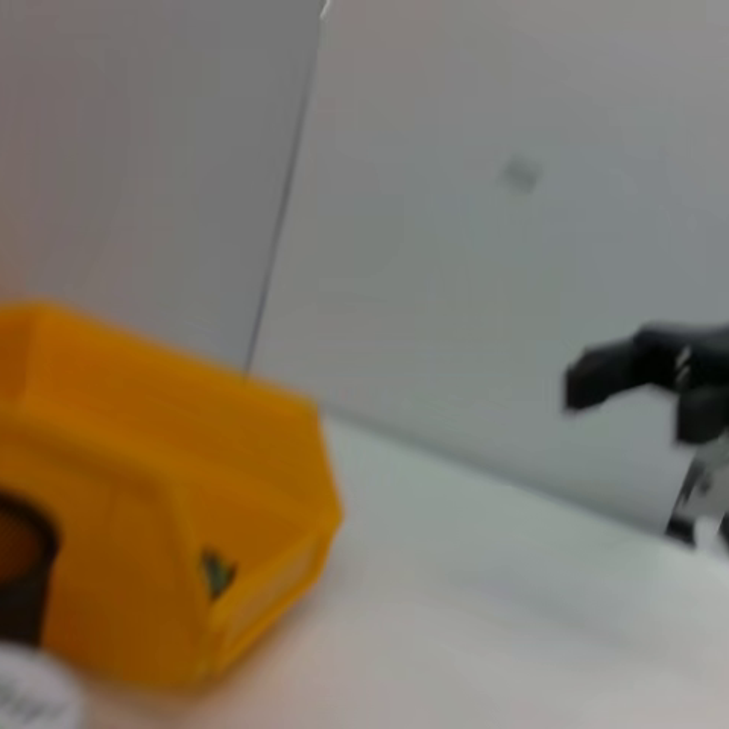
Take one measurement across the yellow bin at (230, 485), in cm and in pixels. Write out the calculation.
Physical size ~ 17.1 cm
Edge pixels: (50, 647), (161, 348)
Apparent size = sqrt((161 - 50)**2 + (647 - 348)**2) = 319 px
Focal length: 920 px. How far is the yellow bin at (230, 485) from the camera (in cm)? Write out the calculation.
Depth = focal length * physical size / apparent size = 920 * 17.1 / 319 = 49.3 cm
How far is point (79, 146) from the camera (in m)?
0.55
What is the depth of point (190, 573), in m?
0.38
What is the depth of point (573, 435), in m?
0.80
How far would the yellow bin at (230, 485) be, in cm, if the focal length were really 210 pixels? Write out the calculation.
Depth = focal length * physical size / apparent size = 210 * 17.1 / 319 = 11.3 cm
